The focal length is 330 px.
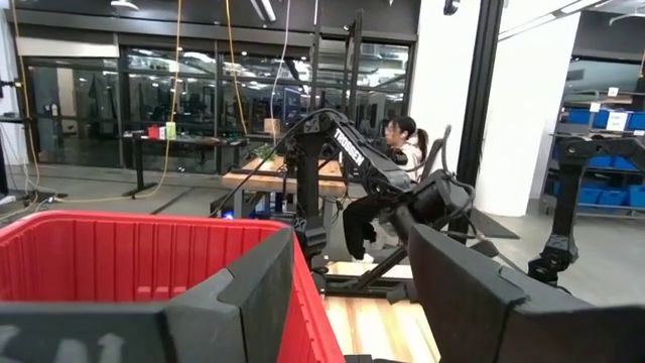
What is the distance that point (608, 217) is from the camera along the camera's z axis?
5.027m

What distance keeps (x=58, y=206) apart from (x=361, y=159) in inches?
158.93

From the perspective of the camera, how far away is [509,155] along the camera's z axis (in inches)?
183.72

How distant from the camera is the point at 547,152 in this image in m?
4.886

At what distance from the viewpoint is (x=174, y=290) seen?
2.037 feet

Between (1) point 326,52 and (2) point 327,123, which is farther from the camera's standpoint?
(1) point 326,52

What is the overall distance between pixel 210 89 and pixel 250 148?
1.546 meters

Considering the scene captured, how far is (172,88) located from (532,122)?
5.098 meters

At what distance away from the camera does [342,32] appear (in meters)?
4.385

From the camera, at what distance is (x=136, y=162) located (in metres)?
4.268

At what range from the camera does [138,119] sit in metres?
4.685

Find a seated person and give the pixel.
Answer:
(410, 154)

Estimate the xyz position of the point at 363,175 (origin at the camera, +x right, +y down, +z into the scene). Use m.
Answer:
(0.072, -0.016, 0.610)

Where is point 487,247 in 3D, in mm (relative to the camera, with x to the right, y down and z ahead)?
(250, 97, 499)

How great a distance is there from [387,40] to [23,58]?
5091mm

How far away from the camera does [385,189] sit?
1.845 feet

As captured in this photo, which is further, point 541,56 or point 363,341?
point 541,56

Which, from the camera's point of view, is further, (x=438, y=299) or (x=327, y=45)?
(x=327, y=45)
